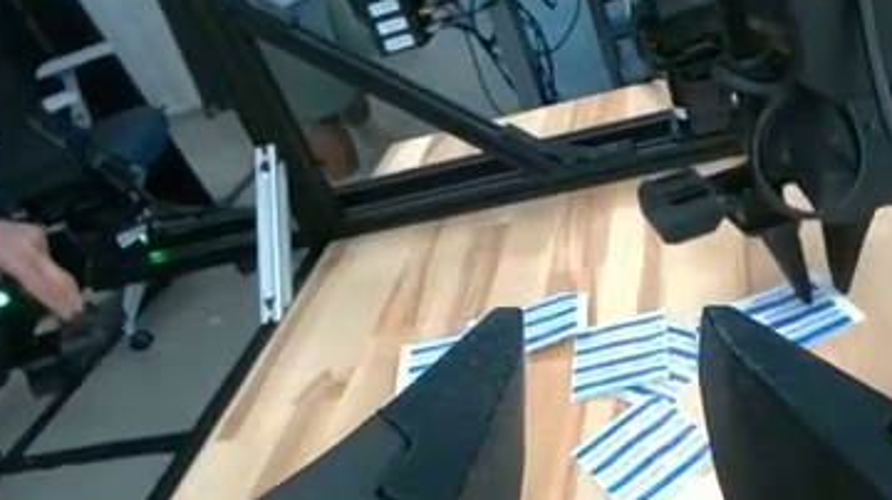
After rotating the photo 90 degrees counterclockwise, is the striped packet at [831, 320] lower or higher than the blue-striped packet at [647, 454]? Higher.
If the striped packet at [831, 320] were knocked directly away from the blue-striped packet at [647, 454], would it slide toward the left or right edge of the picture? Right.
